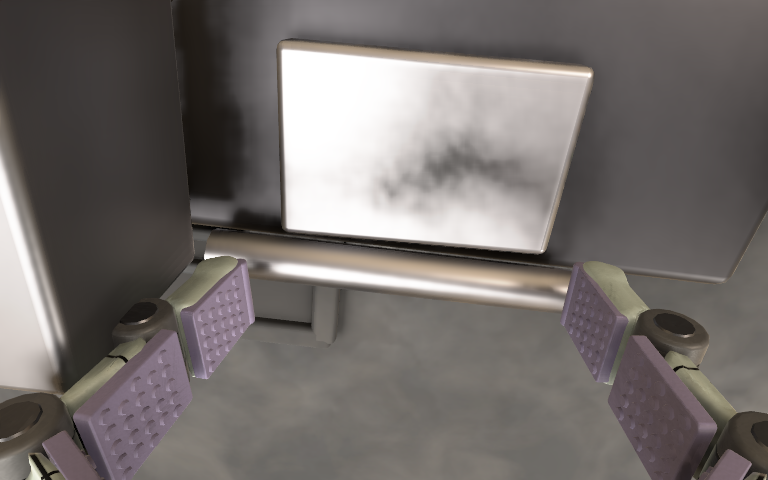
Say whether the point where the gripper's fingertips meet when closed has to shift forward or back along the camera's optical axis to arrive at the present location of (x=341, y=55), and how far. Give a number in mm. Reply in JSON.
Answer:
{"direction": "back", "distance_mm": 18}

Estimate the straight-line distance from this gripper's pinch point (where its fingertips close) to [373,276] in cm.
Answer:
1.1

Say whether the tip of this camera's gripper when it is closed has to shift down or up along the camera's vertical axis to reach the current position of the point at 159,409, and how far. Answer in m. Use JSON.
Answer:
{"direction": "down", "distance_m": 0.023}

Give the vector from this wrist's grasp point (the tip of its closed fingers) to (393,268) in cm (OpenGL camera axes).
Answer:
(-0.1, 0.5, -0.8)

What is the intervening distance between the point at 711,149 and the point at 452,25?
92 mm

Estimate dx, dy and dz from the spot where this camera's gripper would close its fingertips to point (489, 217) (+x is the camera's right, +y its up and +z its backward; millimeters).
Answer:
(30, 22, -3)

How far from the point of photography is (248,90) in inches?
5.44

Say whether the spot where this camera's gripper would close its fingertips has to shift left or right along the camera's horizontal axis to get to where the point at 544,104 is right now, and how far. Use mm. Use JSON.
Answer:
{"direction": "right", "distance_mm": 42}

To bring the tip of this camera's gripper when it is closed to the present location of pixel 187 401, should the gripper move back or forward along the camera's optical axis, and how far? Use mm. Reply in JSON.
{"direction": "back", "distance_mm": 30}

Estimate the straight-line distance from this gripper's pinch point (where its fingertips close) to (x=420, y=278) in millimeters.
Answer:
11

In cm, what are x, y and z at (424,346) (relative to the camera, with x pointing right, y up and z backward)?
(2.0, -5.3, -21.9)

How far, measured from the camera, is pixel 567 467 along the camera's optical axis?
0.255m

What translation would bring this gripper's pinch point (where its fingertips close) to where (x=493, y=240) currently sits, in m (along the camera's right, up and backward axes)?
(0.032, 0.014, -0.006)

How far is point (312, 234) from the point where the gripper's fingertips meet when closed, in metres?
0.034

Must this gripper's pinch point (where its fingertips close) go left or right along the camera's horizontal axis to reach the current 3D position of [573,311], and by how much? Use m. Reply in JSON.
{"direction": "right", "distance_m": 0.053}

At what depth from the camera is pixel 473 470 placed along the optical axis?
0.259 m

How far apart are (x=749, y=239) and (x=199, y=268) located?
0.183 metres

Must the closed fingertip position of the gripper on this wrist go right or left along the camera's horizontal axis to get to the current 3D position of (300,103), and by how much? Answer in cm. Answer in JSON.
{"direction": "left", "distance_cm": 2.8}

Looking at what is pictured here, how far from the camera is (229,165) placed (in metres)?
0.150

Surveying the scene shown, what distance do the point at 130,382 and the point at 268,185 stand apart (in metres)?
0.080
